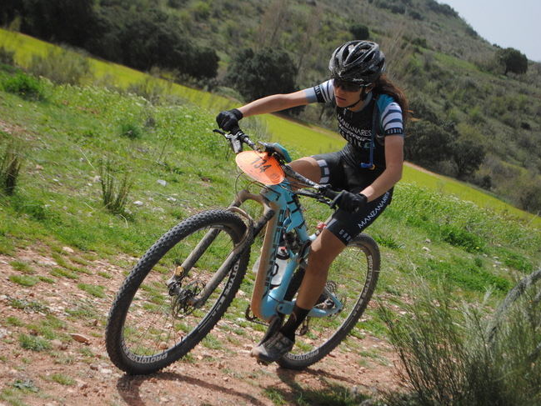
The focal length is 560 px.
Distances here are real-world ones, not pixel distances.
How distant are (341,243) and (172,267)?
1245mm

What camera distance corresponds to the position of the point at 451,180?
1862 inches

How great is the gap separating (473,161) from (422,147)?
609 centimetres

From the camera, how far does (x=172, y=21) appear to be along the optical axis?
155ft

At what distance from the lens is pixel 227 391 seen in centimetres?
374

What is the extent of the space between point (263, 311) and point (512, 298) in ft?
5.80

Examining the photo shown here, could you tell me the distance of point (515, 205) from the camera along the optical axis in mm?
42879

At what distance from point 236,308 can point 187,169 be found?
592cm

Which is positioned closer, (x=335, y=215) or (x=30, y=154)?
(x=335, y=215)

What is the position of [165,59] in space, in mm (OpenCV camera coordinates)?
(-8293, -11320, 43912)

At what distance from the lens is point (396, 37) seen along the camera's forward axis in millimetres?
55318

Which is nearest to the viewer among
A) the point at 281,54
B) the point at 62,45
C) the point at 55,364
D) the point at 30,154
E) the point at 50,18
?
the point at 55,364

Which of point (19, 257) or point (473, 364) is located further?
point (19, 257)

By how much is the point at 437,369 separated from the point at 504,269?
9.97 meters

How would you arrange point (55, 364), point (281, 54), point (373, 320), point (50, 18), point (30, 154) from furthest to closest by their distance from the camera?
point (281, 54) > point (50, 18) > point (30, 154) > point (373, 320) > point (55, 364)

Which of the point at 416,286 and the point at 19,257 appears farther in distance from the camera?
the point at 19,257

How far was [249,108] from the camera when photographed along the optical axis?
13.8 feet

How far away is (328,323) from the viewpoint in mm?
5239

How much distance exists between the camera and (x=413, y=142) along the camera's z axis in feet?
171

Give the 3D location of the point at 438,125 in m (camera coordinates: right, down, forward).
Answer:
(17.46, -8.08, 58.39)

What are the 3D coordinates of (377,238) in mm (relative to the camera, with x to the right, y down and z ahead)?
(2028, 666, 10633)

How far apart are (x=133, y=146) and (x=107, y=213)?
491cm

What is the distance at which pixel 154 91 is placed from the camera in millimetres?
20361
